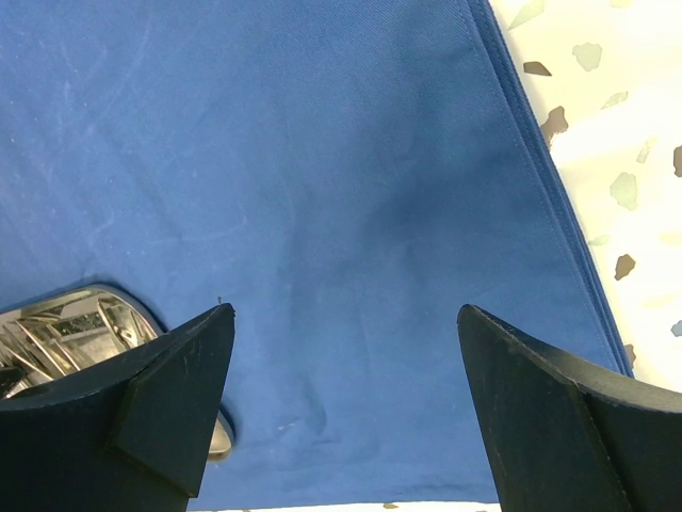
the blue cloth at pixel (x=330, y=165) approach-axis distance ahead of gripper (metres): 0.074
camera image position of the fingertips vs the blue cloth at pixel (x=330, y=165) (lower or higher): lower
